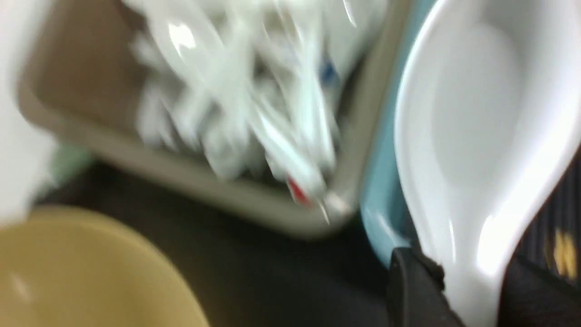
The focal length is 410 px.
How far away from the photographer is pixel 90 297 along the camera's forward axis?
0.964ft

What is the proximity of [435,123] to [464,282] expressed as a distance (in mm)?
48

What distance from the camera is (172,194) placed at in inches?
13.41

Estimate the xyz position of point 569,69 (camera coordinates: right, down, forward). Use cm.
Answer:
(7.3, -2.7, 11.1)

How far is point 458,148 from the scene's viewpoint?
12.3cm

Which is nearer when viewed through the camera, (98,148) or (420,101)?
(420,101)

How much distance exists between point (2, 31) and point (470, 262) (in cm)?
31.7

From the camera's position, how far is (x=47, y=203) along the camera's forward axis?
34.5 centimetres

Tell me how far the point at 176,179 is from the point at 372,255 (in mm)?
154

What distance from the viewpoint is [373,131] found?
250 mm

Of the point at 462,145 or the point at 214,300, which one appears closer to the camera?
the point at 462,145

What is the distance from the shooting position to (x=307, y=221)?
9.55 inches

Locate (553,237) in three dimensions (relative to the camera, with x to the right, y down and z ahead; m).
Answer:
(0.169, 0.044, 0.274)

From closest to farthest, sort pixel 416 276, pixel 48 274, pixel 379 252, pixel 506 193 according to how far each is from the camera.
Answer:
1. pixel 416 276
2. pixel 506 193
3. pixel 379 252
4. pixel 48 274

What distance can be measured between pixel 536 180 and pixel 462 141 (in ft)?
0.074

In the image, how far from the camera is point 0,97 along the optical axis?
293 millimetres

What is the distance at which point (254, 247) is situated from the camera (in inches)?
12.84

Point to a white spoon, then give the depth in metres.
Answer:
[477, 113], 0.122 metres
